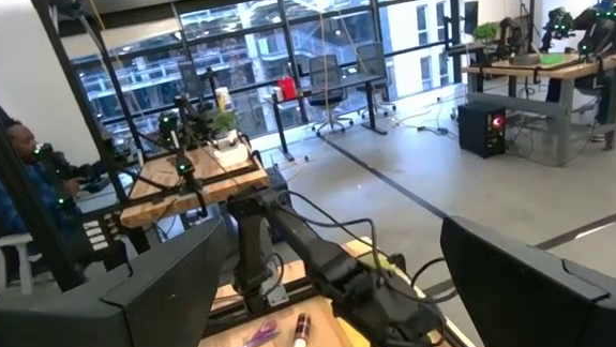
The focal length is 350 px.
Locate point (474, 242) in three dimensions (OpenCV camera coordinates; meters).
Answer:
(0.043, 0.018, 0.090)

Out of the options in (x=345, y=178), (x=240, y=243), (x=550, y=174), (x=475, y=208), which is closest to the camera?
(x=240, y=243)

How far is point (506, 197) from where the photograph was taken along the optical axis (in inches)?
109.92

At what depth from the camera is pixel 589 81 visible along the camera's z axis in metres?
3.10

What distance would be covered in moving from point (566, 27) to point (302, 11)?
304.5 centimetres

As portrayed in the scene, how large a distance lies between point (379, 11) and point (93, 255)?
4.62 m

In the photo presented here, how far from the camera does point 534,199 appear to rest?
2684 mm

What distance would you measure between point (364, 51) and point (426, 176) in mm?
2410

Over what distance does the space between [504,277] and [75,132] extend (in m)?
3.95

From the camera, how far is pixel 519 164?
10.708 feet

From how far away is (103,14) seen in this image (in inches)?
176.62

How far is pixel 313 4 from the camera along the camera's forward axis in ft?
15.57

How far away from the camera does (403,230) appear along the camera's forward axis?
2.64 metres

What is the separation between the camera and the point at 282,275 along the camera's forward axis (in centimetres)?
100.8

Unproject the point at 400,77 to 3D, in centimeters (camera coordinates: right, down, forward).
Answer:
(138.3, -143.8, 523.3)

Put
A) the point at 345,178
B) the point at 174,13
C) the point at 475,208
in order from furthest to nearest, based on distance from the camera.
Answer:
the point at 174,13, the point at 345,178, the point at 475,208

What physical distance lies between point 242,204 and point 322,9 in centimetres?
474.0

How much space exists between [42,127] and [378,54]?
4.16 m

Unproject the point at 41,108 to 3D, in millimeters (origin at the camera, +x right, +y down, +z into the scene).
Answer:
(-2581, -626, 3354)

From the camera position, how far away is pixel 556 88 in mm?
3003

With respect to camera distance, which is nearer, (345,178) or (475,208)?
(475,208)

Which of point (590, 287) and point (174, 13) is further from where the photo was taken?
point (174, 13)

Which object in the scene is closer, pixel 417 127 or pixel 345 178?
pixel 345 178
